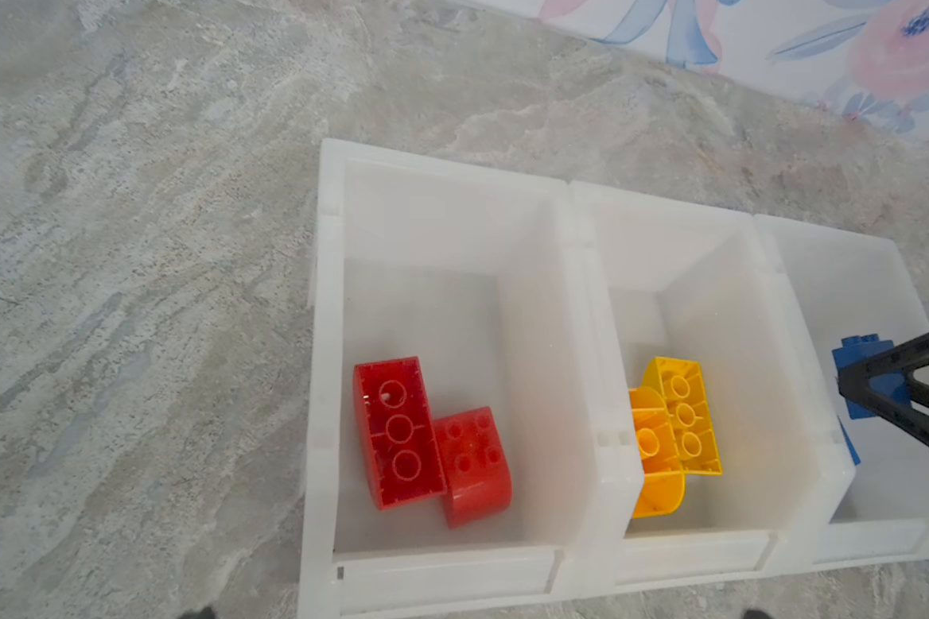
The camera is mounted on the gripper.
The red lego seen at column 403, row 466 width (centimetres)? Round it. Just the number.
3
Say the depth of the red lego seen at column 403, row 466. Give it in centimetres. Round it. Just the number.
25
